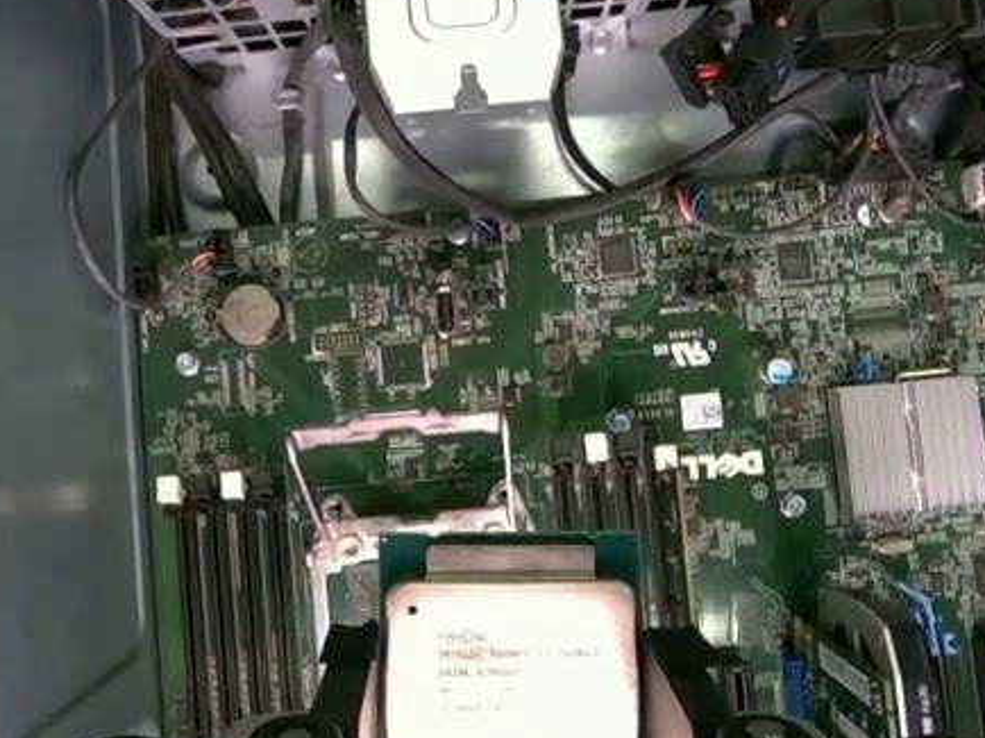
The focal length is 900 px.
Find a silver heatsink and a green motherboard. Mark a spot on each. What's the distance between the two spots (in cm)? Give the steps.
Silver heatsink: pixel (913, 457), depth ≈ 28.1 cm
Green motherboard: pixel (629, 371), depth ≈ 29.6 cm
Offset across the image ≈ 9.0 cm
Depth offset = 29.6 − 28.1 = 1.5 cm
Distance = √(offset across the image² + depth offset²) = √(9.0² + 1.5²) = 9.1 cm
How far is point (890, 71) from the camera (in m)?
0.259
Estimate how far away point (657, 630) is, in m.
0.145
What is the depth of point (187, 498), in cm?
28.7
